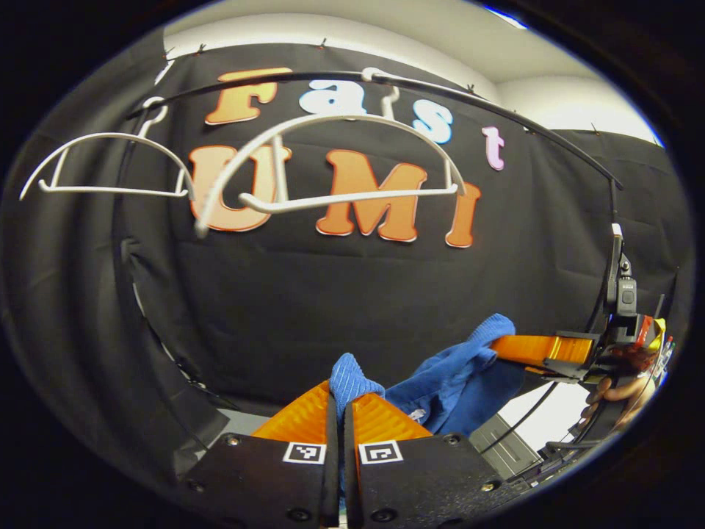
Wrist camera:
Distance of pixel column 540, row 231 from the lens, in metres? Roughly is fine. about 0.97 m
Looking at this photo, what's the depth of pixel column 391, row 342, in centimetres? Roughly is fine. about 92 cm
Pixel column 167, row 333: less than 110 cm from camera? yep
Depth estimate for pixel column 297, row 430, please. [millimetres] about 74 mm
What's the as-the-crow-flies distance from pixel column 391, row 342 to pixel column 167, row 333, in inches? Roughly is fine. about 36 in
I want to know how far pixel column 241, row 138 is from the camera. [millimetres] about 544 mm
